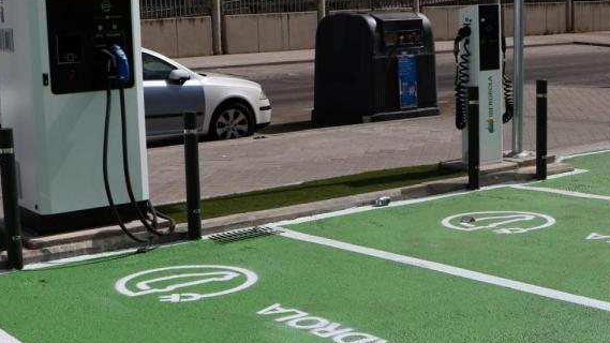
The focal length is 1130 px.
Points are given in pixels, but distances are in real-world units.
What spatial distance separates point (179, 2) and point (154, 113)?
19862 mm

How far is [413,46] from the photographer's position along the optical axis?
16.6m

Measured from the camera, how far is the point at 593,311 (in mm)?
6629

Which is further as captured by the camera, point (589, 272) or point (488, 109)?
point (488, 109)

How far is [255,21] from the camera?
3588cm

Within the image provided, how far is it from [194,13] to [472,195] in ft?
82.4

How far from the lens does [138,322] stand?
21.9 ft

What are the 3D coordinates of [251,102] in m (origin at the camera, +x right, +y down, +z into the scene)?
(-0.74, -0.96, 15.77)

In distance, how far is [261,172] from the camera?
12.3 meters

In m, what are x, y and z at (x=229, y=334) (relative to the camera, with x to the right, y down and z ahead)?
(-0.42, 0.91, 6.34)

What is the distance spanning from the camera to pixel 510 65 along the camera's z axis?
80.8ft

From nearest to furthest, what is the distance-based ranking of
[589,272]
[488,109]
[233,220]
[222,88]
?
[589,272], [233,220], [488,109], [222,88]

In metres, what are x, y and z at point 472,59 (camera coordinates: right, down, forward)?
(1.68, -1.12, 11.31)

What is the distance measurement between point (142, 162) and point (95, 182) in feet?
1.28

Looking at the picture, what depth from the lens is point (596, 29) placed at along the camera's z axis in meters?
47.1

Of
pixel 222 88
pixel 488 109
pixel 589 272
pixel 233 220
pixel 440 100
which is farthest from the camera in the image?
pixel 440 100

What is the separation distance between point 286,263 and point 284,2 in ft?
97.1

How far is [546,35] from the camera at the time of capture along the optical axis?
145ft

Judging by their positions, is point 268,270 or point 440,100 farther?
point 440,100

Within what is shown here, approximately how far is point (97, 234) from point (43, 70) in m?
1.28

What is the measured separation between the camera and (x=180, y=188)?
11472mm

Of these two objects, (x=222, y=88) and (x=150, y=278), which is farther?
(x=222, y=88)

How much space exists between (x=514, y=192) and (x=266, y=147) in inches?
174
